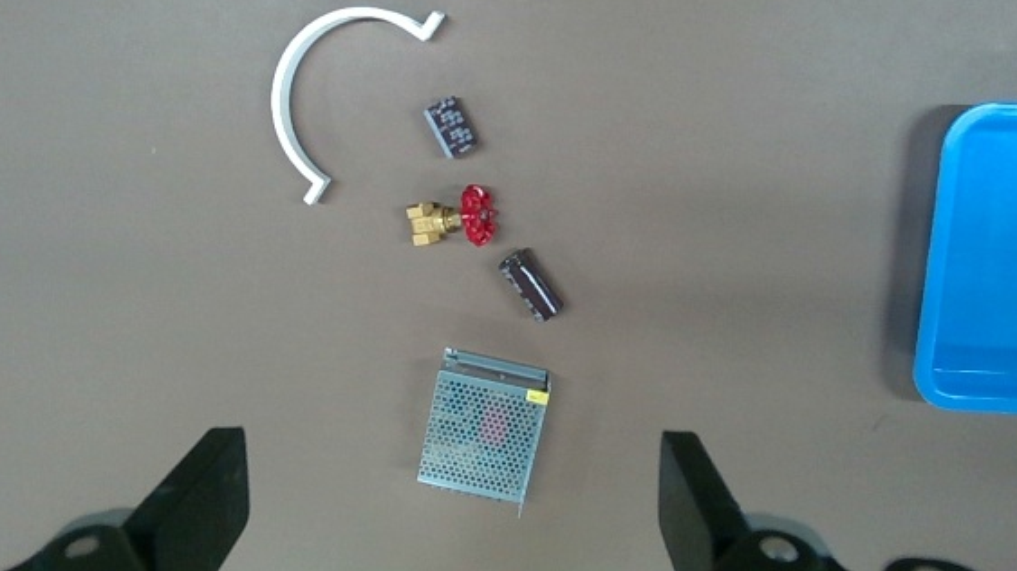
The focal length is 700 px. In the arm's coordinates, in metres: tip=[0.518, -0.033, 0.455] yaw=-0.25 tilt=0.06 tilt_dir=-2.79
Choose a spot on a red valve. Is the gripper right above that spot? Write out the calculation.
Red valve: at (477, 206)
Where the gripper would land: (511, 211)
Gap right in the picture ≈ -0.025 m
Gap up in the picture ≈ 0.010 m
Picture right, in the arm's axes = (cos(yaw), sin(yaw)) = (cos(-0.25), sin(-0.25)) = (0.969, -0.247)
Picture up, in the arm's axes = (-sin(yaw), cos(yaw)) = (0.247, 0.969)
Move = gap right · picture right + gap up · picture up = -0.025 · (0.969, -0.247) + 0.010 · (0.247, 0.969) = (-0.022, 0.016) m
Target = tip + move = (0.518, -0.033) + (-0.022, 0.016) = (0.496, -0.017) m
Length of the move = √((-0.022)² + 0.016²) = 0.027 m
Lined up (within 0.02 m)? 0.027 ≥ 0.02, so no
